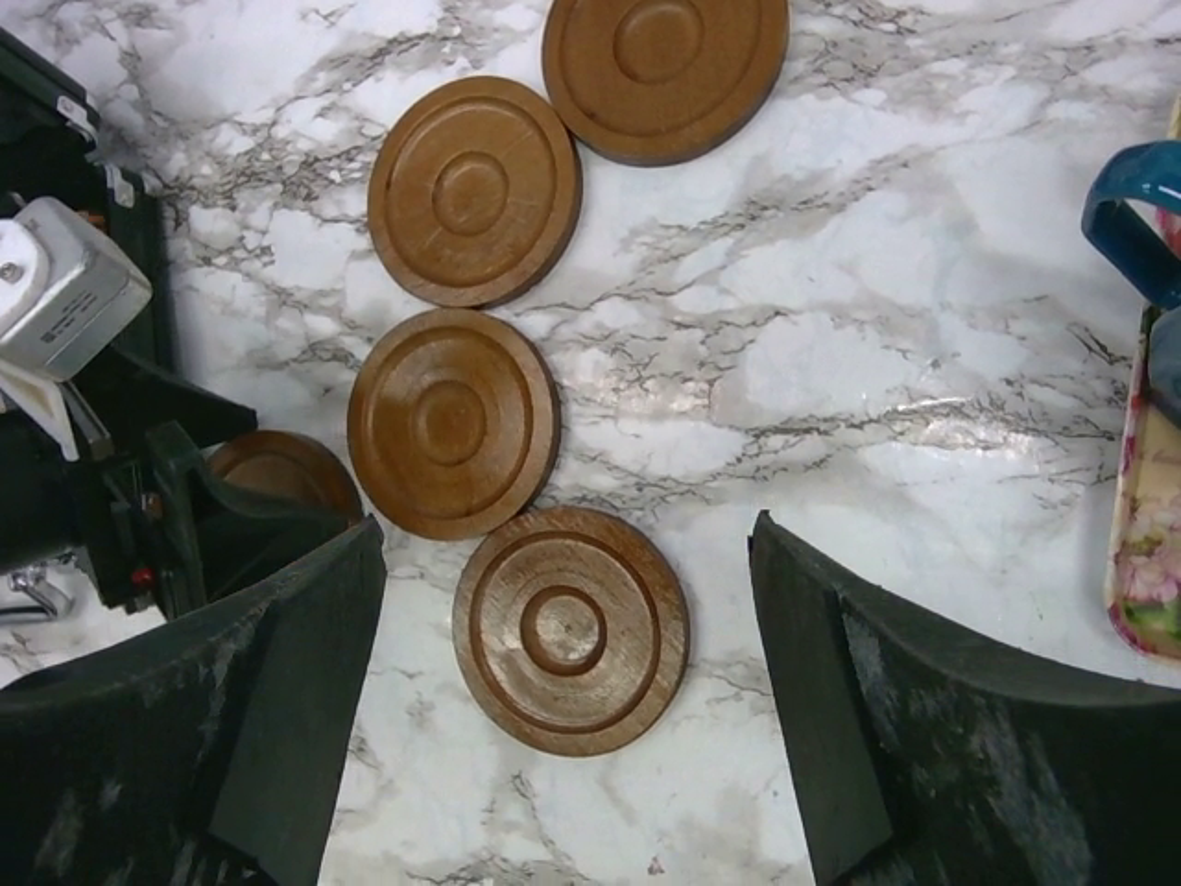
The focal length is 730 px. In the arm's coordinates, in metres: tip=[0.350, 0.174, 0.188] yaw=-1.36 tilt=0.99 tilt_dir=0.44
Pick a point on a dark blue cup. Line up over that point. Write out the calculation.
Dark blue cup: at (1141, 174)
Where the gripper would land: (709, 522)
Gap right in the picture ≈ 0.128 m
Gap up in the picture ≈ 0.089 m
Picture right, in the arm's axes = (cos(yaw), sin(yaw)) = (cos(-1.36), sin(-1.36)) = (0.209, -0.978)
Picture up, in the arm's axes = (-sin(yaw), cos(yaw)) = (0.978, 0.209)
Move = gap right × picture right + gap up × picture up = 0.128 × (0.209, -0.978) + 0.089 × (0.978, 0.209) = (0.114, -0.107) m
Target = tip + move = (0.350, 0.174) + (0.114, -0.107) = (0.464, 0.067) m
Distance to move = √(0.114² + (-0.107)²) = 0.156 m
Lined up before moving (within 0.02 m)? 0.156 ≥ 0.02, so no
